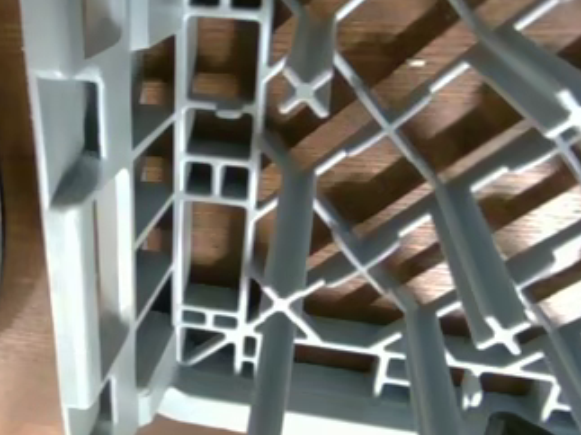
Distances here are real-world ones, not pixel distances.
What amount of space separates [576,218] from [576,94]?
125 mm

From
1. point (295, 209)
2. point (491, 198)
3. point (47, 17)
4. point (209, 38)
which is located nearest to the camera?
point (47, 17)

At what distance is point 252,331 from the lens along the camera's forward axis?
0.804 ft

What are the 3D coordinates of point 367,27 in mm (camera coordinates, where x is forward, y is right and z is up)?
(209, 26, 66)

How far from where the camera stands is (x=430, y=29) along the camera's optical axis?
8.19 inches

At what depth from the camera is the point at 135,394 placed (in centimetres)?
20.9

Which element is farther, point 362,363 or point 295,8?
point 362,363

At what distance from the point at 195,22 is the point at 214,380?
150 mm

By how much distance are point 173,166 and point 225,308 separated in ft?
0.211

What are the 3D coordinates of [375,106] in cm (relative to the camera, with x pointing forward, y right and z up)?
(19.6, 2.7, 3.6)

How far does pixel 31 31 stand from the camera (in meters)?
0.114

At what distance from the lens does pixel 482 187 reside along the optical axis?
23.2 cm

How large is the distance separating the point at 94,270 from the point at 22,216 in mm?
125

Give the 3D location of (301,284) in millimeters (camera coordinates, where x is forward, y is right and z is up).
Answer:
(151, 2, -17)

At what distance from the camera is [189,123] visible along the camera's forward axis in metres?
0.215

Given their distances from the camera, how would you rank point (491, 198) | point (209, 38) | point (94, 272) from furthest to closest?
point (491, 198)
point (209, 38)
point (94, 272)

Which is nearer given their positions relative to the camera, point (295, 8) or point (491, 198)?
point (295, 8)

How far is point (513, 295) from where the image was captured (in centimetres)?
15.4

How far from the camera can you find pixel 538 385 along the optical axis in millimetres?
257

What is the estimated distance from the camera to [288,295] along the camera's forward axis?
14.7 cm

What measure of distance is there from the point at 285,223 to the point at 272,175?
0.168 ft

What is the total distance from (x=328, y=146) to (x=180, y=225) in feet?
0.213

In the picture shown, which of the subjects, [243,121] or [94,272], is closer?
[94,272]
